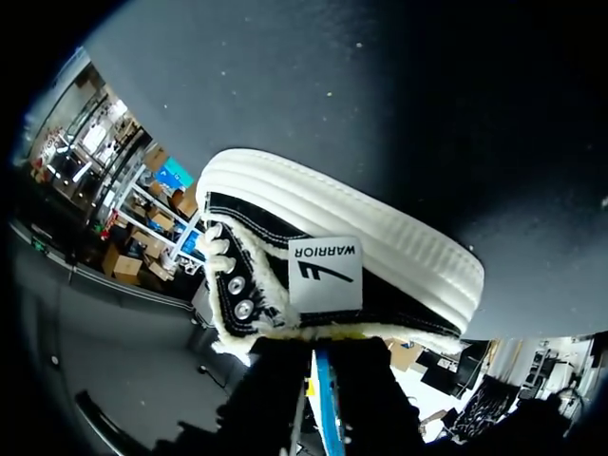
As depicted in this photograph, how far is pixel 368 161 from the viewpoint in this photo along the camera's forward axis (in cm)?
7.7

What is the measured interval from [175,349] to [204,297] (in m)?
1.326

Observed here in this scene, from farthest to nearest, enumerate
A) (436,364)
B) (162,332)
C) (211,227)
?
1. (162,332)
2. (436,364)
3. (211,227)

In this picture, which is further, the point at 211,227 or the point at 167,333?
the point at 167,333

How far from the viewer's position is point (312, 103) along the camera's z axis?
6.3 centimetres

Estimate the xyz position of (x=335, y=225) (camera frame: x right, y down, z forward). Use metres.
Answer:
(0.009, -0.009, 0.098)

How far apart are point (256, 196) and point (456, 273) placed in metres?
0.118

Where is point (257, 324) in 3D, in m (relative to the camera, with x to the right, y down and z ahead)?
(-0.032, 0.044, 0.099)

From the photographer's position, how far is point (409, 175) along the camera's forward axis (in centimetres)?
7.0

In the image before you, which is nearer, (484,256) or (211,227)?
(484,256)

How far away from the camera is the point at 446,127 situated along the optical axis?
1.64 inches

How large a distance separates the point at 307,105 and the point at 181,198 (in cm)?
294.6

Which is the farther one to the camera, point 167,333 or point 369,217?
point 167,333

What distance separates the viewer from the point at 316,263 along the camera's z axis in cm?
9.5

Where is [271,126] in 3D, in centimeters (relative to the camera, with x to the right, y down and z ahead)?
(-2.4, -6.1, 9.0)

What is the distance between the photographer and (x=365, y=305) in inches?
3.54

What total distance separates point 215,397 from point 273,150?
155.25 inches

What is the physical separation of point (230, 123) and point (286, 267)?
0.099 metres

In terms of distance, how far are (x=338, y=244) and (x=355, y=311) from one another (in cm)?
3.3

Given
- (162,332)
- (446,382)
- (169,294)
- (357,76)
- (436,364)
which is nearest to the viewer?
(357,76)

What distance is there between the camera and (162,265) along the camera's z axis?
7.954ft

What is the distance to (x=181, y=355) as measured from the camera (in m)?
2.653

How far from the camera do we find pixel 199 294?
3.689 meters
